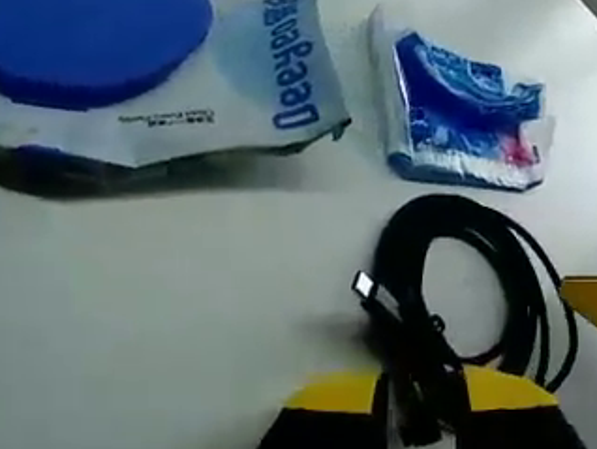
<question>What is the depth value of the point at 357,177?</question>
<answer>167 mm</answer>
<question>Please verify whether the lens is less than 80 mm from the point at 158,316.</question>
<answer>no</answer>
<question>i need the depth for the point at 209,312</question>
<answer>119 mm</answer>
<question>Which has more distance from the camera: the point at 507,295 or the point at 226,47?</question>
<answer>the point at 507,295</answer>
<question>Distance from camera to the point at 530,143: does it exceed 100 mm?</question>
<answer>yes</answer>
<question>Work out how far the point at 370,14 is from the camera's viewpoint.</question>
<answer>207 mm</answer>
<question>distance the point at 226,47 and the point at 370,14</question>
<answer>107 mm</answer>
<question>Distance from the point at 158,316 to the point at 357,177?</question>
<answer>99 mm</answer>
